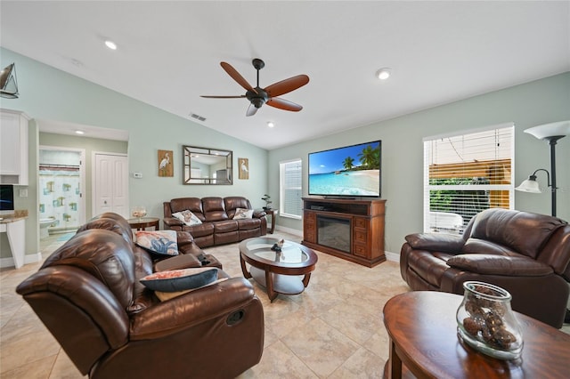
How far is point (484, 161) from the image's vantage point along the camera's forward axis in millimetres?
2582

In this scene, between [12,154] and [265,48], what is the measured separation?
4040 millimetres

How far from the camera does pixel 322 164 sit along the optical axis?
4219mm

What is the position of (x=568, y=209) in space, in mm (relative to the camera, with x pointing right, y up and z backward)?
(2944, -208, -2082)

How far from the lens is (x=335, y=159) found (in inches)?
156

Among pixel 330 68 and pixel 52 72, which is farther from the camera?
pixel 52 72

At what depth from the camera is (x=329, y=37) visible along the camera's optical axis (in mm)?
1979

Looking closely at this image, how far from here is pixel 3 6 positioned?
2.26m

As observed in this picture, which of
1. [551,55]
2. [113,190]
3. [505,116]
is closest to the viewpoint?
[551,55]

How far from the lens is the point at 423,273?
6.48 ft

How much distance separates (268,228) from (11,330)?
4389 millimetres

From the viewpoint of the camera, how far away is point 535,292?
1.60 metres

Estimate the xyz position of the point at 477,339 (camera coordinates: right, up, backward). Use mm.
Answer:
(862, -671, -897)

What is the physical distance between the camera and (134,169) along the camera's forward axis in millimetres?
4160

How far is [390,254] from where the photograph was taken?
342 centimetres

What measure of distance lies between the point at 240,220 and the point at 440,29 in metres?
4.22

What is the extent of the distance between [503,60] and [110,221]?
3910mm

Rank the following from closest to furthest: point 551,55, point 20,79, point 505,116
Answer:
point 551,55
point 505,116
point 20,79

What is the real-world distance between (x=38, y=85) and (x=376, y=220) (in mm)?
5923

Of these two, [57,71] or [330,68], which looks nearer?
[330,68]

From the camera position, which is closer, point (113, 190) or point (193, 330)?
point (193, 330)

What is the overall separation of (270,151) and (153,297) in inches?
205

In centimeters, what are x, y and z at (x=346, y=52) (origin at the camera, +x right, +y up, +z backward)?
(65, 146, -213)
